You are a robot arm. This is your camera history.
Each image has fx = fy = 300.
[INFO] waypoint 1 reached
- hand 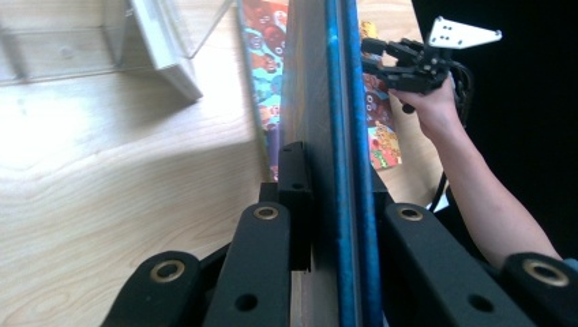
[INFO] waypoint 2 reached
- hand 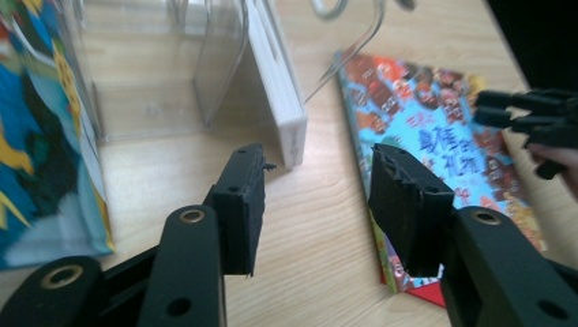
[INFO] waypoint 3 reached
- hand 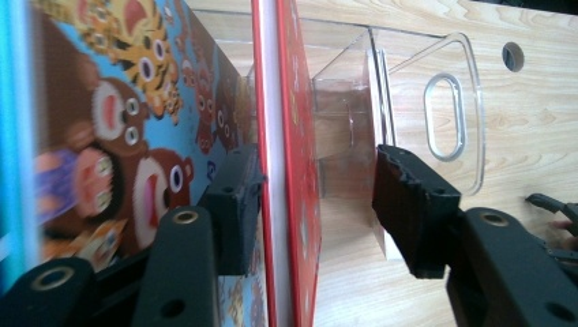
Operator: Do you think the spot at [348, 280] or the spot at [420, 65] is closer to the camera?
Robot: spot at [420, 65]
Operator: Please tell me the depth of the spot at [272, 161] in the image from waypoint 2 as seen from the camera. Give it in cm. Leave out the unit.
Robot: 27.2
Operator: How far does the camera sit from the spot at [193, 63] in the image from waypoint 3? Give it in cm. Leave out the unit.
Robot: 16.2
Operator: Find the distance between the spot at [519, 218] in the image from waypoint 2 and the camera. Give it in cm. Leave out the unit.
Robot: 37.5
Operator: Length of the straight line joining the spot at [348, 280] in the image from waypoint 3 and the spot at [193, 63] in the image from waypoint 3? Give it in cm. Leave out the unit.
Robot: 30.4
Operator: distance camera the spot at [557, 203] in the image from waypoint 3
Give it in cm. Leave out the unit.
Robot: 43.5
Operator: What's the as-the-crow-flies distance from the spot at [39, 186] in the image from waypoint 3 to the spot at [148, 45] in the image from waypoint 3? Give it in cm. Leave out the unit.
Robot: 7.1
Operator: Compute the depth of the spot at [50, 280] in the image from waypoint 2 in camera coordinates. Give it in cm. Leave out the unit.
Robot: 5.4
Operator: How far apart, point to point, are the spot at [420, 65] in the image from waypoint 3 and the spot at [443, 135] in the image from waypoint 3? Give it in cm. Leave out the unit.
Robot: 16.6
